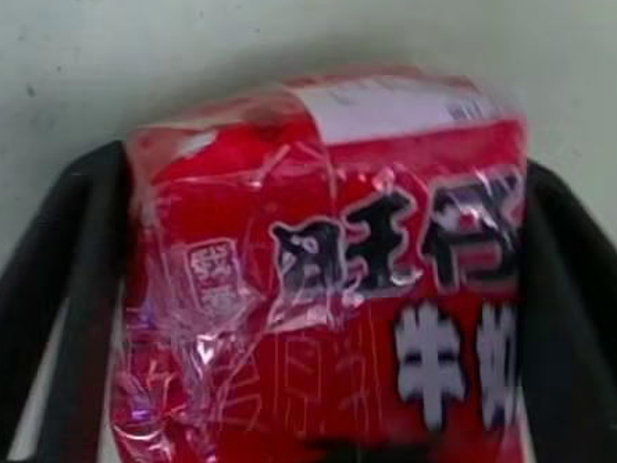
The point at (185, 428) sits 11 centimeters from the camera.
Seen from the camera, the small red snack packet at (327, 346) lies at a depth of 11 centimeters.
The small red snack packet at (327, 346) and the point at (185, 428) are 2 centimeters apart.
The estimated distance from the point at (102, 192) to the point at (206, 67) is 2 centimeters.
A straight line from the point at (387, 47) to the point at (475, 319) would be 4 centimeters long.
